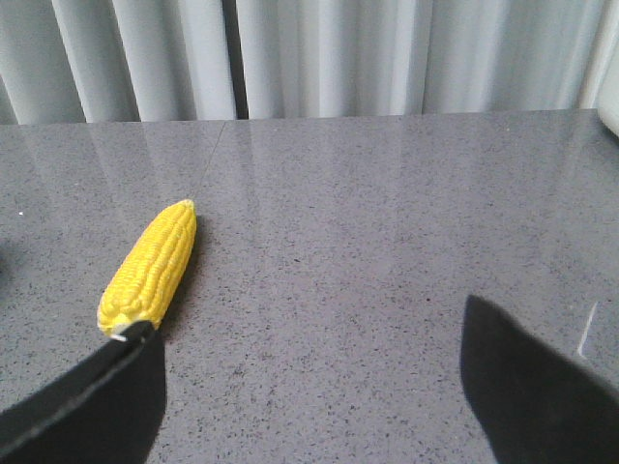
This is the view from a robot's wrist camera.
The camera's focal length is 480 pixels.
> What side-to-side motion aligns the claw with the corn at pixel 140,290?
Left: 5.0 in.
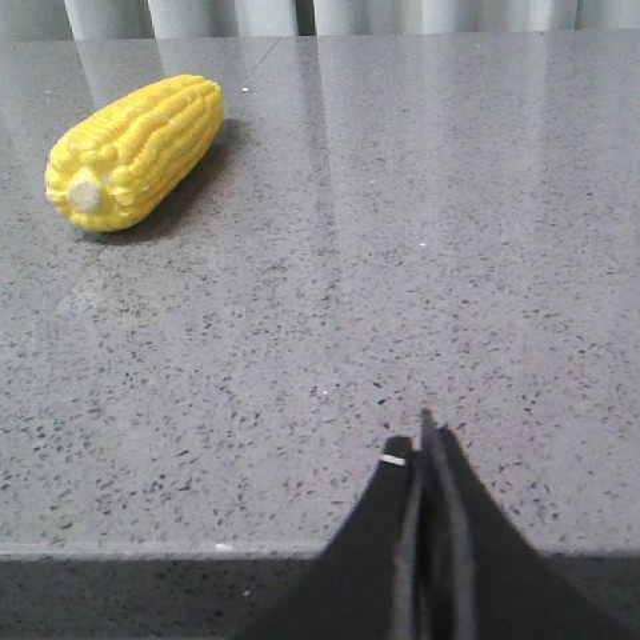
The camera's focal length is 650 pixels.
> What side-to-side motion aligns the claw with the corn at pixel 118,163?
Left: 5.3 in.
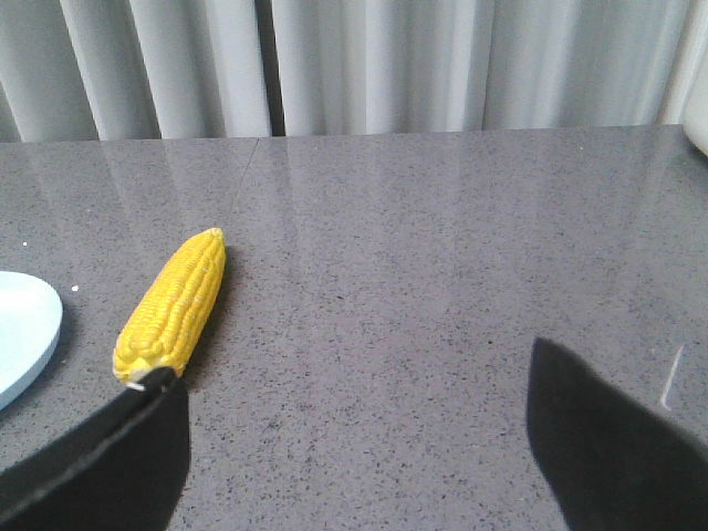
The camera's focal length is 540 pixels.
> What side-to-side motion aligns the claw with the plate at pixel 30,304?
Left: 10.4 in.
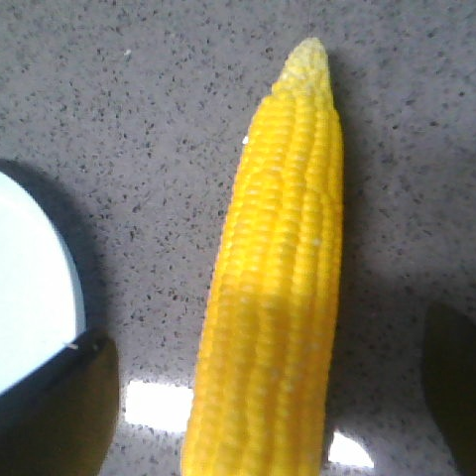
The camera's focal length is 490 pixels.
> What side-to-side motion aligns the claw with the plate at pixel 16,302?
Left: 4.9 in.
